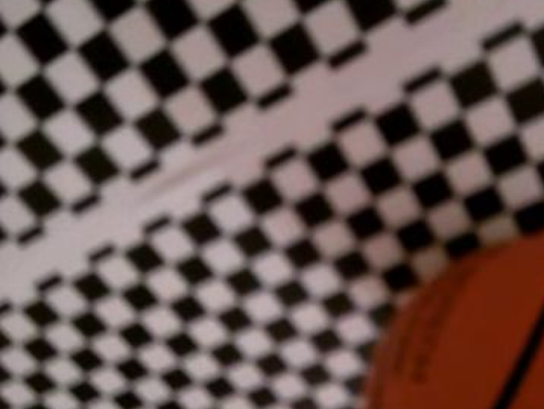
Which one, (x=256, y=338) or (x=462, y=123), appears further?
(x=256, y=338)

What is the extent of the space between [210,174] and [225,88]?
15 mm

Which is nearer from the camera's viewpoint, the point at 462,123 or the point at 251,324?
the point at 462,123

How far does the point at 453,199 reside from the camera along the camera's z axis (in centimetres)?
8.7

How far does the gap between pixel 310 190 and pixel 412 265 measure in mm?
24

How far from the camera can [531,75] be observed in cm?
7.6

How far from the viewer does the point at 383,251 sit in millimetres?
94

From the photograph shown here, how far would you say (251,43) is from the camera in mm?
80

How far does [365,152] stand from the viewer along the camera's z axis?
86mm

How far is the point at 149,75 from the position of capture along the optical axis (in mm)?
85

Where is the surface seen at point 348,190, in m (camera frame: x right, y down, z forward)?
(0.013, -0.002, 0.089)

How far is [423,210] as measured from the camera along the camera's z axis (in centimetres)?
8.9

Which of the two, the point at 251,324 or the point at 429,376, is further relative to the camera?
the point at 251,324

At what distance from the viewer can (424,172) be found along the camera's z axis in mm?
86

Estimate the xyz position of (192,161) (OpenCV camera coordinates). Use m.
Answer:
(-0.013, -0.007, 0.091)

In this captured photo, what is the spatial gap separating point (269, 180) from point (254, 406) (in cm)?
5.4

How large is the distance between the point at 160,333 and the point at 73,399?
28 mm

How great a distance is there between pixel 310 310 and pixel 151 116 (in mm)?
46

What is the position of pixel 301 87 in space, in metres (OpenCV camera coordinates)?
(0.005, -0.018, 0.082)

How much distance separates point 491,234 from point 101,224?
0.069 metres

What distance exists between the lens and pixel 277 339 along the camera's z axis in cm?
10.7
